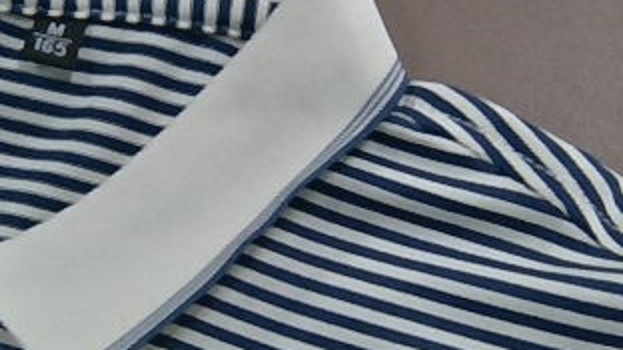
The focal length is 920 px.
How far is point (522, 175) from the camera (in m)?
0.22
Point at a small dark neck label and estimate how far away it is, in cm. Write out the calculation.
Position in the image: (50, 45)
Opposite edges: (29, 35), (78, 45)
Size in the image = √((78 - 29)² + (45 - 35)²) = 50 px
Physical size ≈ 1.3 cm
Depth = focal length × physical size / size in the image = 920 × 1.3 / 50 = 23.9 cm
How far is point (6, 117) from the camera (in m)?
0.24
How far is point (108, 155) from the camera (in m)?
0.23
